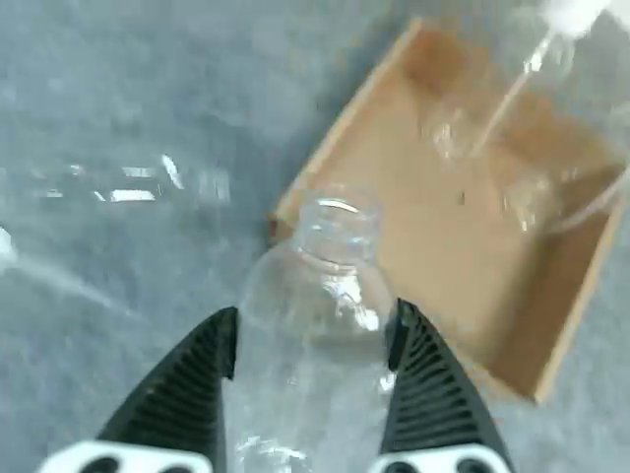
Query: Compare the depth of the open bottle at (315, 282) and the surface at (347, 79); which is closer to the camera? Reply in plain English.
Result: The open bottle at (315, 282), it seems.
Query: Compare the depth of the surface at (87, 452) and the surface at (157, 19); which is closer to the camera? Reply in plain English.
Result: The surface at (87, 452), it seems.
Query: Compare the depth of the surface at (361, 285) and the surface at (316, 113); which is closer to the camera? Reply in plain English.
Result: The surface at (361, 285), it seems.
